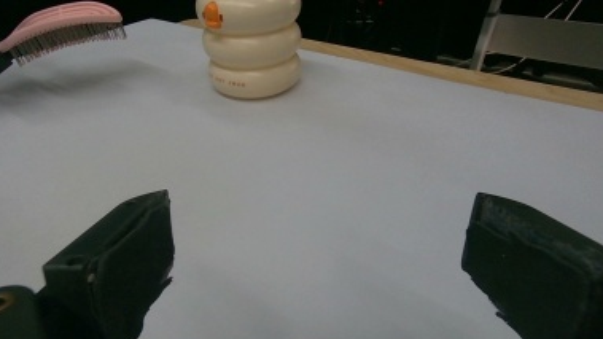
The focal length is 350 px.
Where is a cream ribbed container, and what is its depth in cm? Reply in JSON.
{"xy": [252, 29], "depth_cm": 31.3}
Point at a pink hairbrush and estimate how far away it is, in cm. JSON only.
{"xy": [83, 21], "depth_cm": 35.3}
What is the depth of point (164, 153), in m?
0.293
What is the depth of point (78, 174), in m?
0.275
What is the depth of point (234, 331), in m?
0.170
